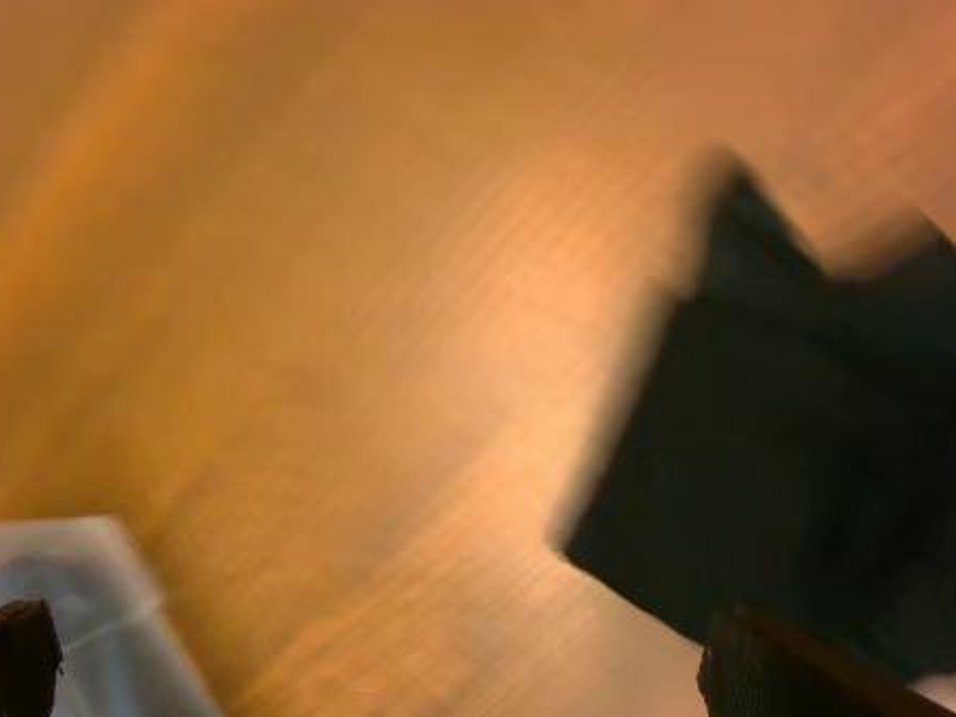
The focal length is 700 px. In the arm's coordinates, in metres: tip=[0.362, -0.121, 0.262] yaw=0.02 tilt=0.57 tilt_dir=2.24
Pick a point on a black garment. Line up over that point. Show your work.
Black garment: pixel (832, 487)
Spot straight below the gripper: (579, 464)
Gap right in the picture ~ 0.108 m
Gap up in the picture ~ -0.005 m
Picture right, in the arm's axes = (cos(yaw), sin(yaw)) = (cos(0.02), sin(0.02)) = (1.000, 0.020)
Picture up, in the arm's axes = (-sin(yaw), cos(yaw)) = (-0.020, 1.000)
Move = gap right * picture right + gap up * picture up = 0.108 * (1.000, 0.020) + (-0.005) * (-0.020, 1.000) = (0.108, -0.003) m
Goal = tip + move = (0.362, -0.121) + (0.108, -0.003) = (0.470, -0.124) m
Distance to move = sqrt(0.108**2 + (-0.003)**2) = 0.108 m
Lined up before the move (within 0.02 m)? 0.108 >= 0.02, so no
